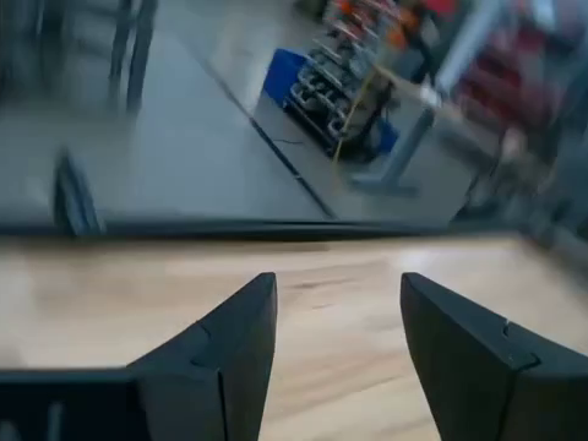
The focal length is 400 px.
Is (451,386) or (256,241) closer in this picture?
(451,386)

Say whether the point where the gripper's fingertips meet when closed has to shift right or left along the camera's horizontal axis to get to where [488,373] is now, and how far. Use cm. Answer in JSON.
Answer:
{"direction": "right", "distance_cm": 1.8}

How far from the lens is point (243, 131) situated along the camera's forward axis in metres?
3.05

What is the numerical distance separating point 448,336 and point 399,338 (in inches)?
13.23

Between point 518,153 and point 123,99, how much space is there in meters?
2.44

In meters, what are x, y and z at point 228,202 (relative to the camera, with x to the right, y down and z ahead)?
(-0.356, -0.096, 2.185)

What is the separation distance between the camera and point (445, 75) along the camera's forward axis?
284.3 centimetres

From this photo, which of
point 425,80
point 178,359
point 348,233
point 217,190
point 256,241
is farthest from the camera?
point 425,80

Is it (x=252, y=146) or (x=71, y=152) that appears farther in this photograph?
(x=252, y=146)

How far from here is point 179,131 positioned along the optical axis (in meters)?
2.64

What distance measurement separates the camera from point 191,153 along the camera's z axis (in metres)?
2.46

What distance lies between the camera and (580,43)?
130.89 inches

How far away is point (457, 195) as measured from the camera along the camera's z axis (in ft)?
12.80

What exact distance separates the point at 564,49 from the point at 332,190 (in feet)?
8.15

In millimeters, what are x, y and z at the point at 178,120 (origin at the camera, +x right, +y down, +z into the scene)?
(-794, -686, 2755)

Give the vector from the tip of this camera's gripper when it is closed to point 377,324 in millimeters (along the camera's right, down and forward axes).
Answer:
(71, 84, 287)

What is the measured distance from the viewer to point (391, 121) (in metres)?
4.03

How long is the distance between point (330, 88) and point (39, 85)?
221.4 cm

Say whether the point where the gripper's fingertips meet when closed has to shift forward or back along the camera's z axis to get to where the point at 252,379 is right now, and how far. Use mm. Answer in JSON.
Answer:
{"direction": "back", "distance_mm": 31}

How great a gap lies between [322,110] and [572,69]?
7.326 feet

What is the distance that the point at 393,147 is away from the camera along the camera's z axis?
389.0cm

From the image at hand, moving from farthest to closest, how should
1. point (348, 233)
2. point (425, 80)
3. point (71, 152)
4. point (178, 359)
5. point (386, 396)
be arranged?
point (425, 80)
point (71, 152)
point (348, 233)
point (386, 396)
point (178, 359)

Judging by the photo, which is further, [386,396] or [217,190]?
[217,190]

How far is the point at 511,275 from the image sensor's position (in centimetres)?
61.2

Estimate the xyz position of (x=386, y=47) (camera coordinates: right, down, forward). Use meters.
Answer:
(0.692, -1.293, 2.940)

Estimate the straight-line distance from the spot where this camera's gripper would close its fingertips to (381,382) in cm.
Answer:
26.3

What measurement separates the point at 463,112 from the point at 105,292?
2706mm
